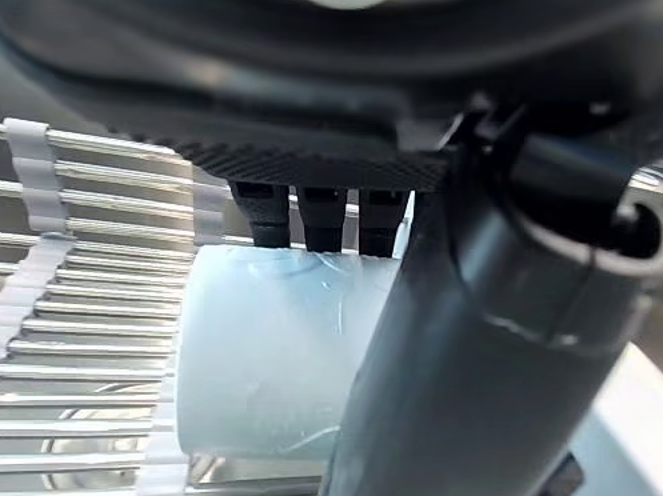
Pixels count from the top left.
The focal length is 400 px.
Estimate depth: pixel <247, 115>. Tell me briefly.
It's roughly 61 mm from the lens.
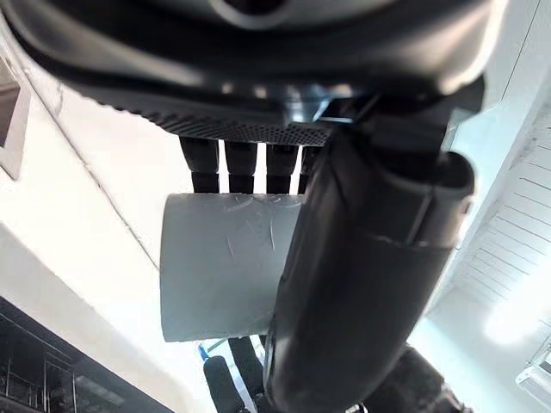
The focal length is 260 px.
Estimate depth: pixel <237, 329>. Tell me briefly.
It's roughly 105 mm from the lens.
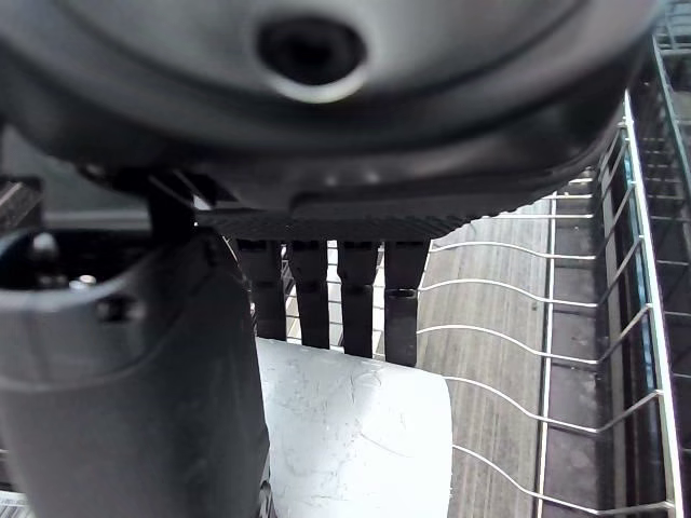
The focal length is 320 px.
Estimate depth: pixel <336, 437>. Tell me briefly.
It's roughly 99 mm from the lens.
